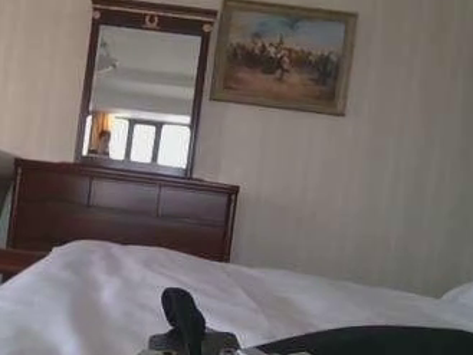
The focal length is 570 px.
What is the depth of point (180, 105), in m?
3.363
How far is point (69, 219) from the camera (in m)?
2.942
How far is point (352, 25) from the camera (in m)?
3.366
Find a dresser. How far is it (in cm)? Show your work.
Location: (63, 201)
Opposite edges: (13, 204), (234, 219)
Size in the image = sqrt((234 - 13)**2 + (219 - 204)**2) = 222 px
Real size ~ 114.8 cm
Depth = focal length * real size / size in the image = 570 * 114.8 / 222 = 294.8 cm
